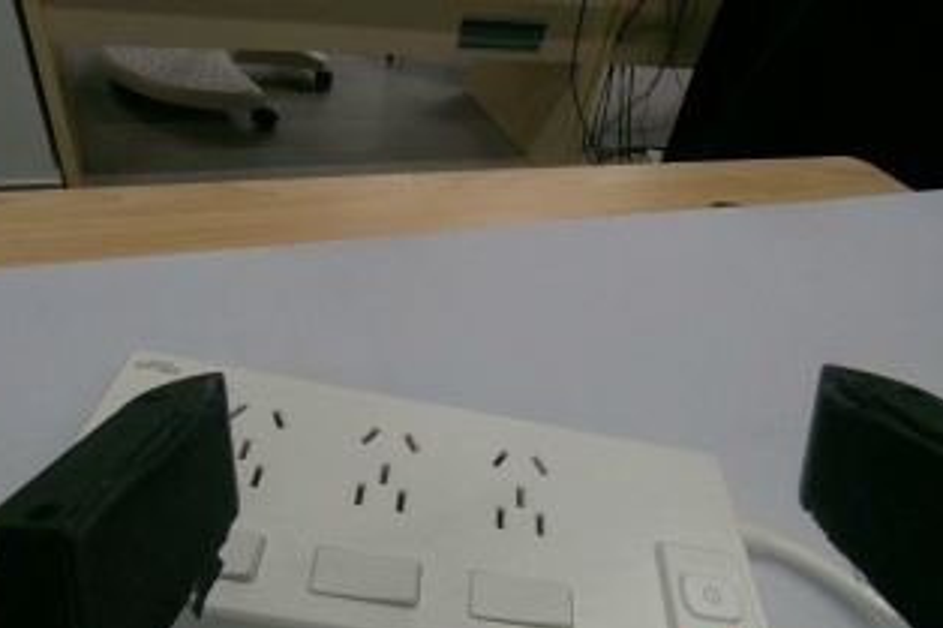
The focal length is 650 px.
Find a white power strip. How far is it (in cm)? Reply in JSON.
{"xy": [469, 548], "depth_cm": 19.3}
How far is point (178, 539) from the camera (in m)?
0.076
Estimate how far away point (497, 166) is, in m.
1.789
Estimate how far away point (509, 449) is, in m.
0.224
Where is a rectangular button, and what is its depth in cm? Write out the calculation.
Location: (364, 578)
Opposite edges: (312, 569), (419, 584)
Apparent size = sqrt((419 - 312)**2 + (584 - 569)**2) = 108 px
Real size ~ 3.0 cm
Distance from the camera = focal length * real size / apparent size = 650 * 3.0 / 108 = 18.1 cm
